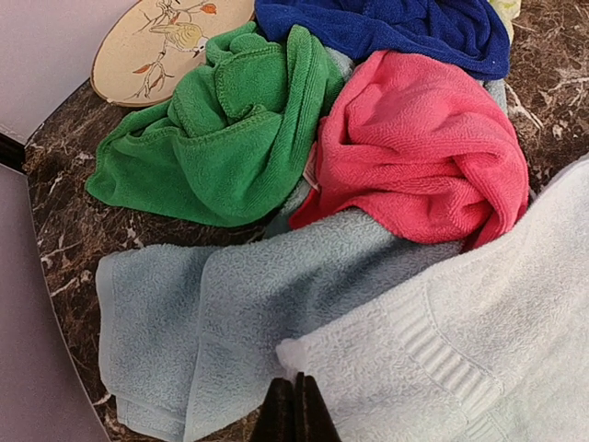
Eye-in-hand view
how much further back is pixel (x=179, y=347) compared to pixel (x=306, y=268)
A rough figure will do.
about 3 cm
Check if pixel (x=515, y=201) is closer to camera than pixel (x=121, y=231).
yes
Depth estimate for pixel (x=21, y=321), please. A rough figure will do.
about 24 cm
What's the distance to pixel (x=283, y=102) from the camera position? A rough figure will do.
about 22 cm
